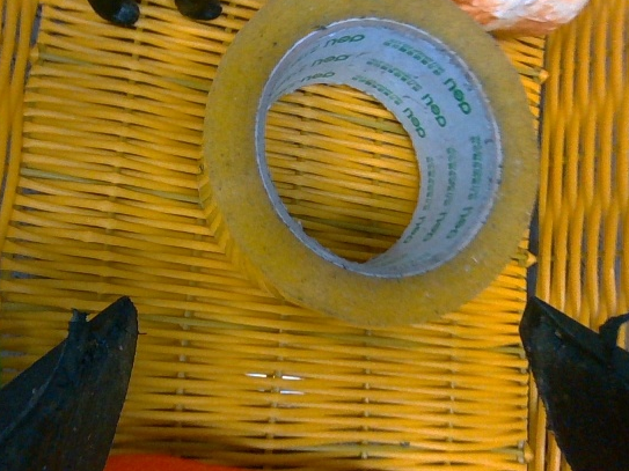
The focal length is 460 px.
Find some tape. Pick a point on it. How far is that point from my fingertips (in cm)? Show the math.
Where the fingertips would meet: pixel (328, 314), depth: about 10.2 cm
Tape: pixel (377, 35), depth: about 15.0 cm
Ahead = object depth - fingertip depth = 15.0 - 10.2 = 4.8 cm
Right of the fingertips: about 2.1 cm
Down from the fingertips: about -8.2 cm
Total distance = sqrt(ahead^2 + right^2 + down^2) = sqrt(4.8^2 + 2.1^2 + (-8.2)^2) = 9.7 cm
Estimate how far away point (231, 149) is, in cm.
13.0
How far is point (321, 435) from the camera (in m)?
0.175
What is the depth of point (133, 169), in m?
0.170
